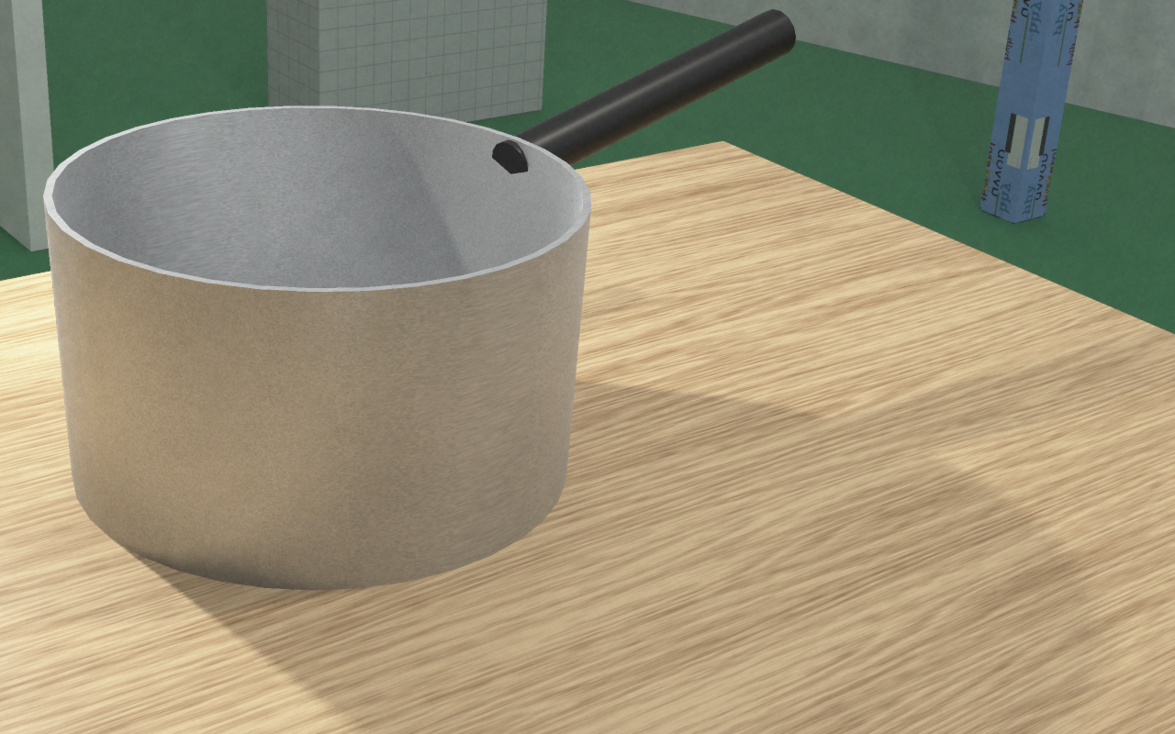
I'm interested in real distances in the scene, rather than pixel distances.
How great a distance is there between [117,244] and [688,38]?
11.541 ft

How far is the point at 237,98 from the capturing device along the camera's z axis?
352.2 centimetres

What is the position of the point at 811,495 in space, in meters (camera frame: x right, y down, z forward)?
(0.089, 0.051, 0.712)

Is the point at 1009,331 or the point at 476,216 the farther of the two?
the point at 1009,331

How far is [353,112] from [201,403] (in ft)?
0.649

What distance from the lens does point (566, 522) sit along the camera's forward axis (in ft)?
2.237

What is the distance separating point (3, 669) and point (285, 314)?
0.477ft

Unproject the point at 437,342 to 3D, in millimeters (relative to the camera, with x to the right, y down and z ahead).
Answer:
(-50, -8, 600)

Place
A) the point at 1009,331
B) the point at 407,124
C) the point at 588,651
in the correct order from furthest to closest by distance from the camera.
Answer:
the point at 1009,331
the point at 407,124
the point at 588,651

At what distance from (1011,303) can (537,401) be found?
0.351m

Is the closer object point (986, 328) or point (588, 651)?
point (588, 651)

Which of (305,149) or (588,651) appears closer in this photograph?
(588,651)

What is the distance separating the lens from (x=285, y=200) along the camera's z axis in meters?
0.766

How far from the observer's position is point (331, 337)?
58.6 cm

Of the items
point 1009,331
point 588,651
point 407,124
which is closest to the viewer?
point 588,651

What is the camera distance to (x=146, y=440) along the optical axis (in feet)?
2.025

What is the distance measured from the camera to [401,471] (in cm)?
61.6

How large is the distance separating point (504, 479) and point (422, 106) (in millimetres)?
2803

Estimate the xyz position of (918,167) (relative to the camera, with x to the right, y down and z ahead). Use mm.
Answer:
(625, -377, 3387)

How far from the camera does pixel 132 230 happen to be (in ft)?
2.376

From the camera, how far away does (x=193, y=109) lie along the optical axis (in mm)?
3442

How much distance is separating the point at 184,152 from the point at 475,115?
2763 millimetres

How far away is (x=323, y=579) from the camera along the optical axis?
0.627m
